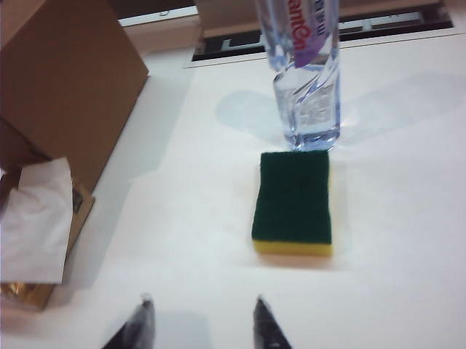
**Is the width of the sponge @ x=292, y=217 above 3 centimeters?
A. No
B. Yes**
B.

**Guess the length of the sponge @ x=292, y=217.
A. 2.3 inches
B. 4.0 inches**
B.

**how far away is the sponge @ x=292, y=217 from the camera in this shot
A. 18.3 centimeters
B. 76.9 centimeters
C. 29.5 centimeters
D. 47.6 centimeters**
C.

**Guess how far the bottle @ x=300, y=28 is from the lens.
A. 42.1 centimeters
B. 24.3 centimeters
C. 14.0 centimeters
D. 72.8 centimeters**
B.

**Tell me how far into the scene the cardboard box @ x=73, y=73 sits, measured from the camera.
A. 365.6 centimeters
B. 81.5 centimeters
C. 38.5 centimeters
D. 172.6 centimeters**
C.

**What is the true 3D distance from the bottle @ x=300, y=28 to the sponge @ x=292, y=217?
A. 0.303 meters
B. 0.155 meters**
B.

